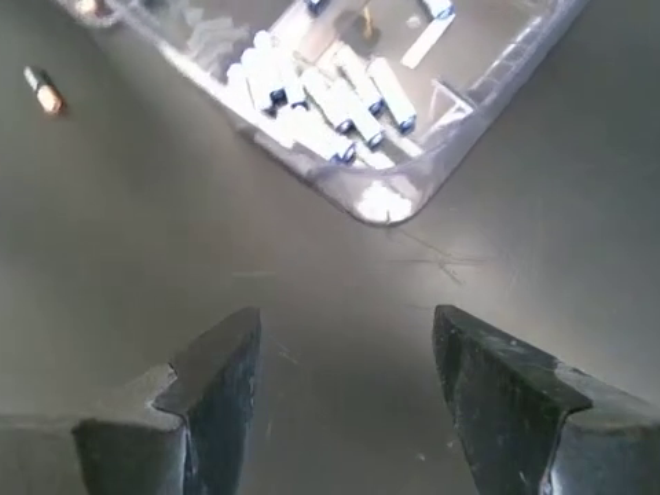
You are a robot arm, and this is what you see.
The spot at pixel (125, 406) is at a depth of 5.9 cm.
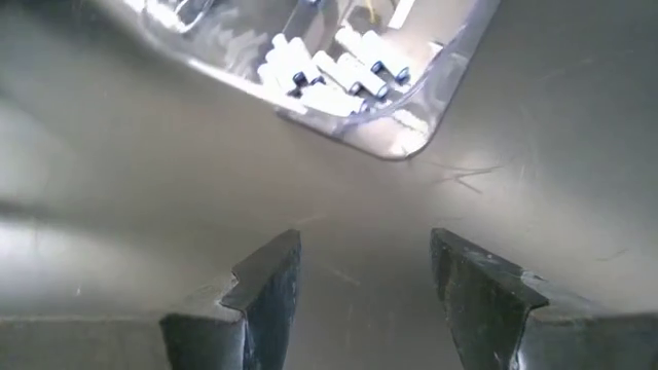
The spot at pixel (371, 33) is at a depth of 25.7 cm.
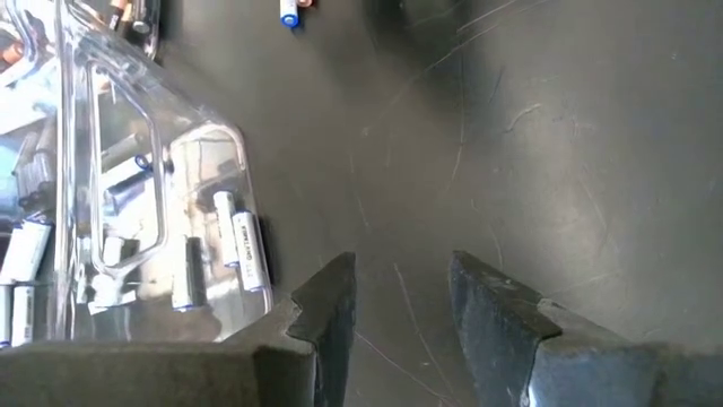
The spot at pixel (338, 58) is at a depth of 22.1 cm.
